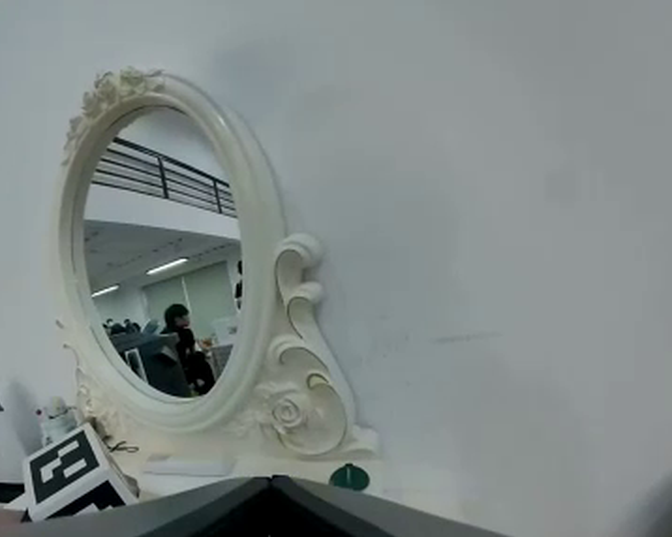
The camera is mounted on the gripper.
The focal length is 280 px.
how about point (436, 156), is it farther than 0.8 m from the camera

No

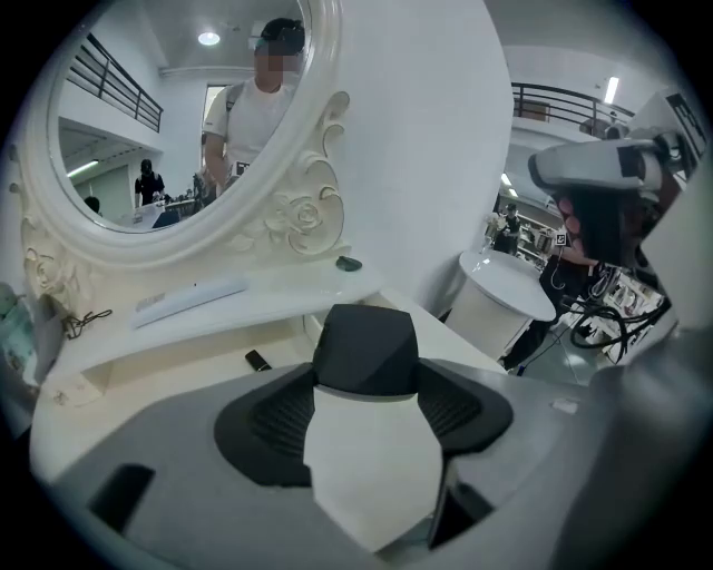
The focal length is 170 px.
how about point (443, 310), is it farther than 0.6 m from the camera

Yes

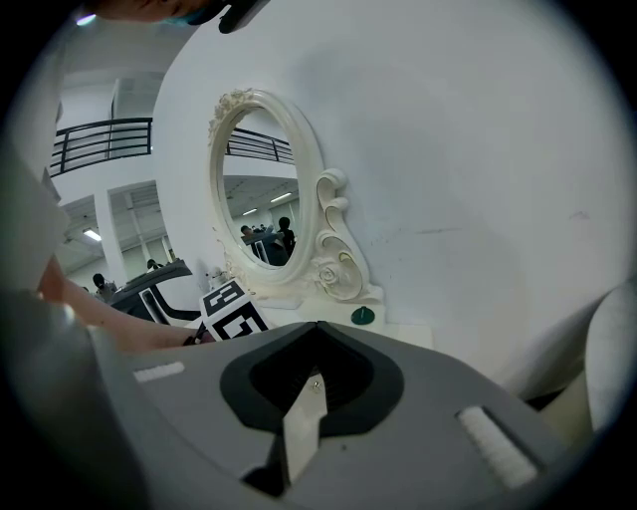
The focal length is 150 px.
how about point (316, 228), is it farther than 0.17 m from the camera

Yes

